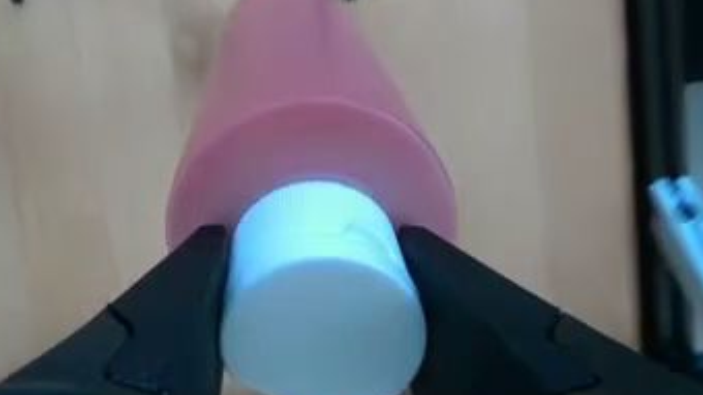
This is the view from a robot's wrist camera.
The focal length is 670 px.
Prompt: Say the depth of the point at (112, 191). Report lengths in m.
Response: 0.344 m.

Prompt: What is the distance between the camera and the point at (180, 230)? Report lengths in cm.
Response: 10.8 cm.

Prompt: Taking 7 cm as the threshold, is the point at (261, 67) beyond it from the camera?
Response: Yes.

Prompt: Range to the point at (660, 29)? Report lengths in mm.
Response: 365 mm.

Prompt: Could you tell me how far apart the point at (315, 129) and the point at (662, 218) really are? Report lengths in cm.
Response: 32.0 cm.

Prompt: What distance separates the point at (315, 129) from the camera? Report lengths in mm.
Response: 104 mm.

